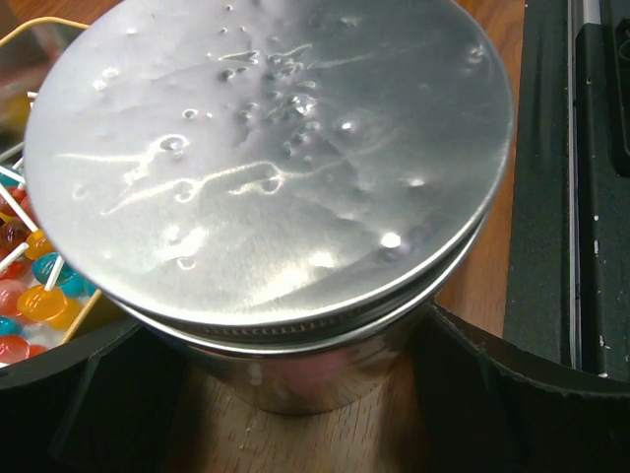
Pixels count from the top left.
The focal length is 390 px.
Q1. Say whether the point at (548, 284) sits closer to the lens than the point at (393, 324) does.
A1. nope

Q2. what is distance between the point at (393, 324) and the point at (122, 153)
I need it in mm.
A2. 56

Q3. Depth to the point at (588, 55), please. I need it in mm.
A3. 232

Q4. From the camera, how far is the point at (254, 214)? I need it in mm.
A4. 60

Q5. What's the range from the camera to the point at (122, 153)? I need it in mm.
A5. 67

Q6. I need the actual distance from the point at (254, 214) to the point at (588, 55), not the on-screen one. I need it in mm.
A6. 267

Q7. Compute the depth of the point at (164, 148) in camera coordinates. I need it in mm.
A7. 67

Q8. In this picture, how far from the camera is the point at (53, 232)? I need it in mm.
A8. 61

